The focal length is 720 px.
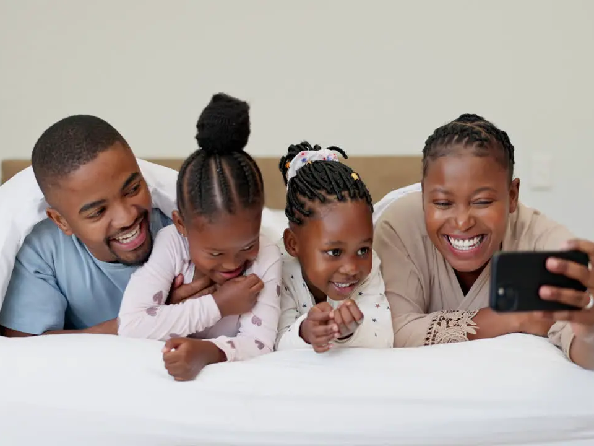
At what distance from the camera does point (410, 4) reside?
257cm

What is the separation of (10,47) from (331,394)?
2.02 metres

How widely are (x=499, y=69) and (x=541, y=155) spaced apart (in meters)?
0.35

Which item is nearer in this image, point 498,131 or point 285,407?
point 285,407

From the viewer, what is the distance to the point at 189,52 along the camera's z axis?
8.49 feet

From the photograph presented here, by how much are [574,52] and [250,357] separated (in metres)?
1.89

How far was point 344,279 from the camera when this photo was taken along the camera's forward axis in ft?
4.46

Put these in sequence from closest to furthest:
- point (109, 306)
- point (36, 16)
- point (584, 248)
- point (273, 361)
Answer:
point (584, 248)
point (273, 361)
point (109, 306)
point (36, 16)

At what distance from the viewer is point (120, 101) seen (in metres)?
2.60

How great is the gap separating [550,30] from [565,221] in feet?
2.30

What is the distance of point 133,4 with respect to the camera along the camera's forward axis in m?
2.56

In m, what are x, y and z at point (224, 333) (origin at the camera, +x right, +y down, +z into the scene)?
(-0.14, 0.22, 1.44)

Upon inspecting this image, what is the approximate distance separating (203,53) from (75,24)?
1.55 ft

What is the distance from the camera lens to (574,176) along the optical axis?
2.69 m

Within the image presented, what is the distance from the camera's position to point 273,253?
1432mm

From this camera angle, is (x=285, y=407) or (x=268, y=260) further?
(x=268, y=260)

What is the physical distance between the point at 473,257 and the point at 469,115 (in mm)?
301

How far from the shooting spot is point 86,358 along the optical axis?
1.19m

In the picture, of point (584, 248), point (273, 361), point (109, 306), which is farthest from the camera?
point (109, 306)

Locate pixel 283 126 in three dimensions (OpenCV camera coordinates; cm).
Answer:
(-5, -35, 261)

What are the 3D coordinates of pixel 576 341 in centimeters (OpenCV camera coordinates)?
(44, 19, 115)

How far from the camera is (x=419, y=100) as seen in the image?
262 centimetres

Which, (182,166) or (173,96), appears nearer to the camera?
(182,166)
